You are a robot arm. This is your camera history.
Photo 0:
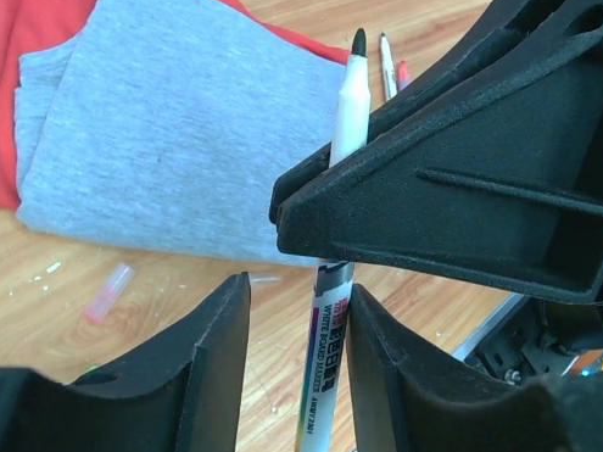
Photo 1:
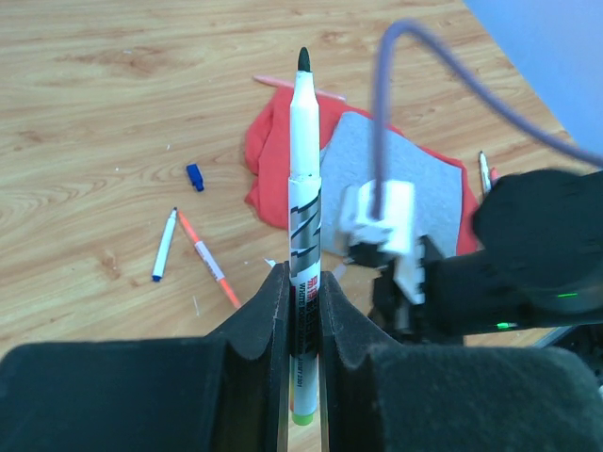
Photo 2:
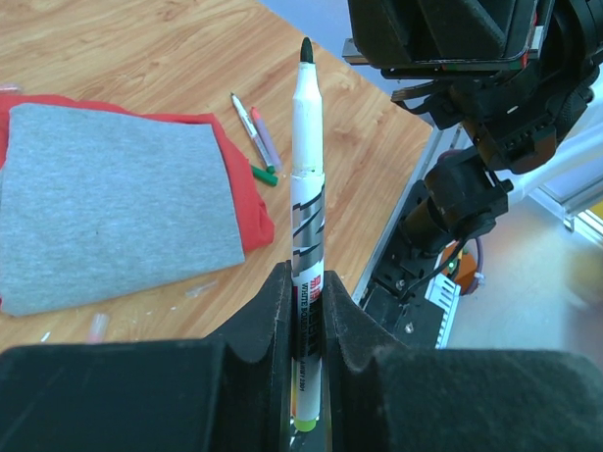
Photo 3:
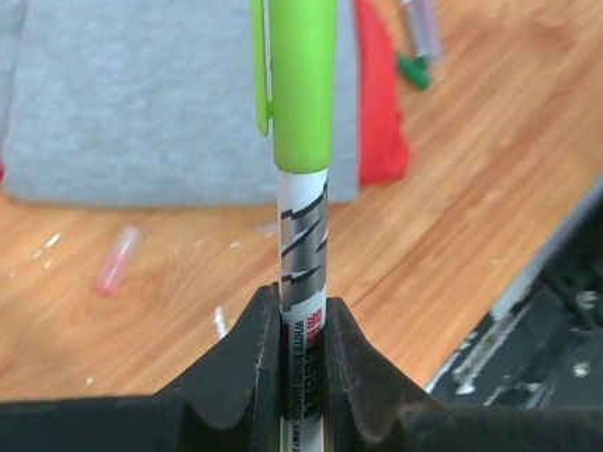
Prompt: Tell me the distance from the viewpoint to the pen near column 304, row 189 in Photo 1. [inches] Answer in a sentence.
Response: It's 4 inches away.

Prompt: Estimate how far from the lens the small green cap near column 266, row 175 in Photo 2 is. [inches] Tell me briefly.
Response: Around 18 inches.

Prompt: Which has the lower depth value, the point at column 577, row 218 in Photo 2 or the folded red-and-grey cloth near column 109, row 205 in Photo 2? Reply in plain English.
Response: Looks like the folded red-and-grey cloth near column 109, row 205 in Photo 2.

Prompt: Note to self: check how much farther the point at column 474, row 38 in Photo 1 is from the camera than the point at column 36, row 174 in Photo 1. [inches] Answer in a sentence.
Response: The point at column 474, row 38 in Photo 1 is farther by 13 inches.

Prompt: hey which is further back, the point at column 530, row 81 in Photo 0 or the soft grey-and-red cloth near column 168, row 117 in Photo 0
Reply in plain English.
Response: Looks like the soft grey-and-red cloth near column 168, row 117 in Photo 0.

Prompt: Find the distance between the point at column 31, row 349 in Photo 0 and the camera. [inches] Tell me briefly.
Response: Approximately 11 inches.

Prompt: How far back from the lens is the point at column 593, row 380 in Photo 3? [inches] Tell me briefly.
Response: About 15 inches.

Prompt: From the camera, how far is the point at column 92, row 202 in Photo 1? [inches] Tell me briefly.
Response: 16 inches, roughly.

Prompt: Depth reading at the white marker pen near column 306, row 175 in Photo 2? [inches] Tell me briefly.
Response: Depth: 4 inches.

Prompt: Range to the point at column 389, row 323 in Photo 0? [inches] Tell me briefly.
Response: Approximately 4 inches.

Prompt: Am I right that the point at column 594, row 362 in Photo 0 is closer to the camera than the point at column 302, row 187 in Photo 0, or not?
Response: No

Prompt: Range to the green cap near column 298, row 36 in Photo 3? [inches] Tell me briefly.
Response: Estimated at 3 inches.

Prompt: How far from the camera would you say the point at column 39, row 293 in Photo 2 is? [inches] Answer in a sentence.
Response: The depth is 12 inches.

